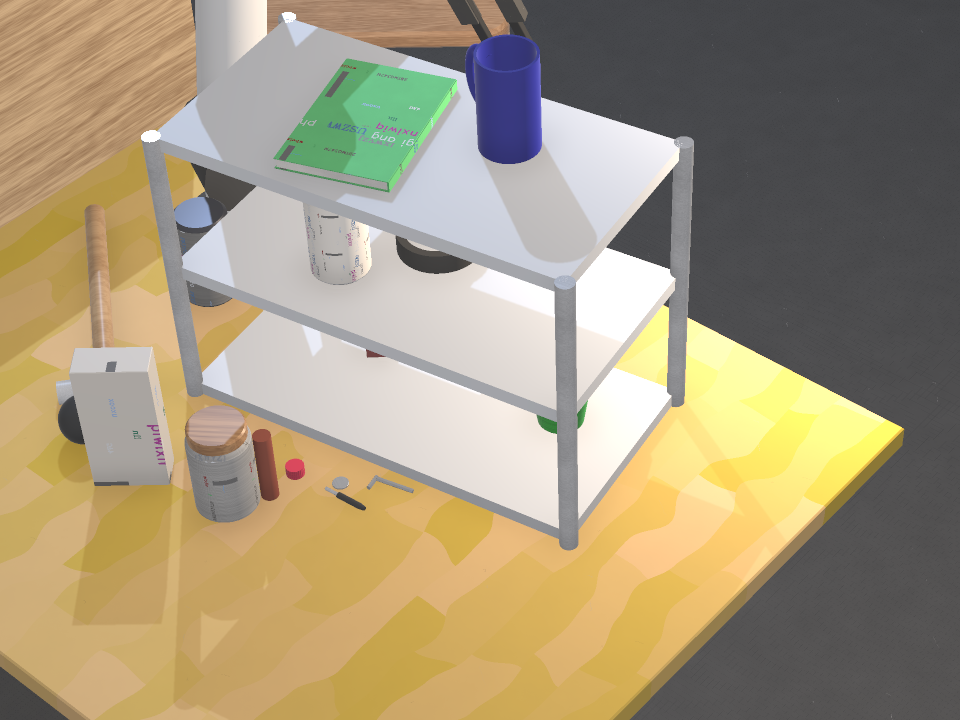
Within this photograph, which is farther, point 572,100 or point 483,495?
point 572,100

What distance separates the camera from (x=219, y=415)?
88.33 inches

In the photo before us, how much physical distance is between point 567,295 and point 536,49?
0.262m

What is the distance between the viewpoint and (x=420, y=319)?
7.331 ft

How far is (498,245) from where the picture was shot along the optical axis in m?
2.048

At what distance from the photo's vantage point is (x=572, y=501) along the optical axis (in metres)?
2.193

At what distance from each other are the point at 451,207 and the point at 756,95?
76.83 inches

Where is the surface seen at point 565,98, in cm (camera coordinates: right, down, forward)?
(15.9, -48.5, 395.5)

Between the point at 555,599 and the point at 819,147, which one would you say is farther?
the point at 819,147

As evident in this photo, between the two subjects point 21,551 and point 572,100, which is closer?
point 21,551

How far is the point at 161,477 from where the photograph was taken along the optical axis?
7.633 ft

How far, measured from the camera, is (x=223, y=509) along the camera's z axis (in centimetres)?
226.8

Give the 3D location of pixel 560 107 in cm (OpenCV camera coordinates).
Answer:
(8.3, -26.2, 220.9)

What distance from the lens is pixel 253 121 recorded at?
2211mm

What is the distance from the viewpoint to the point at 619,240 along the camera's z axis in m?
3.645

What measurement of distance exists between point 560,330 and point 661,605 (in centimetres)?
33.4

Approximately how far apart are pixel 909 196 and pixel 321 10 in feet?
3.556

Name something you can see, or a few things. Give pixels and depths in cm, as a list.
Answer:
- cap (295,469): 232.8 cm
- plug (347,499): 229.9 cm
